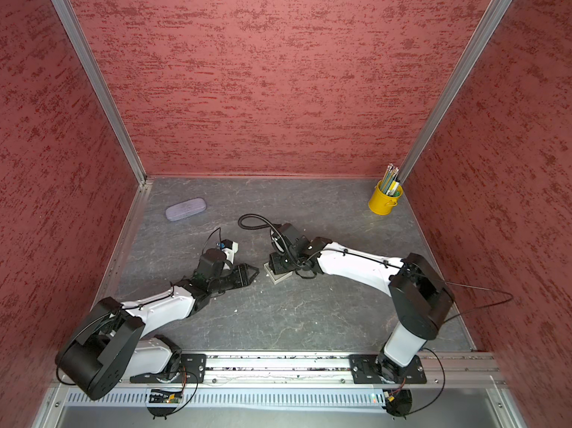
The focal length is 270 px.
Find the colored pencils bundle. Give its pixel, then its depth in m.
(390, 186), 1.052 m
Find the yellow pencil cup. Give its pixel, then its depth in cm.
(379, 203), 105.5 cm
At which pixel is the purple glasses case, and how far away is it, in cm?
(183, 209), 107.8 cm
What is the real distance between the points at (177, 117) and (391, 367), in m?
1.03
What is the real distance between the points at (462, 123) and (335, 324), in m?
0.78
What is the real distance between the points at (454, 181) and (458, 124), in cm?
19.5
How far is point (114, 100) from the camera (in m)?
0.98
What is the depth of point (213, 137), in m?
1.10
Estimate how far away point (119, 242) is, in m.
1.07
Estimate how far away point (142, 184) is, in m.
1.26
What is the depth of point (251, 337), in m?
0.81
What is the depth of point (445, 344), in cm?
80.9
